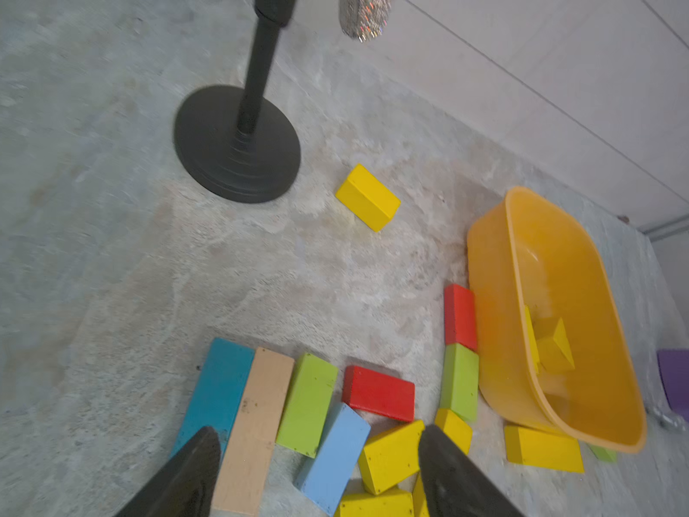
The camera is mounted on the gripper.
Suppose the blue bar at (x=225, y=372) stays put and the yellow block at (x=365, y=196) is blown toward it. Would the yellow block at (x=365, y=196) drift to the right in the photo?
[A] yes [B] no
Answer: [B]
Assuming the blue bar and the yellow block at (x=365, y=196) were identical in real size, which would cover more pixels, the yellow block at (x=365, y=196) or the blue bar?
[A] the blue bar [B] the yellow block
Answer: [A]
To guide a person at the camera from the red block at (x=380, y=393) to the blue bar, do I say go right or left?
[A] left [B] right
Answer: [A]
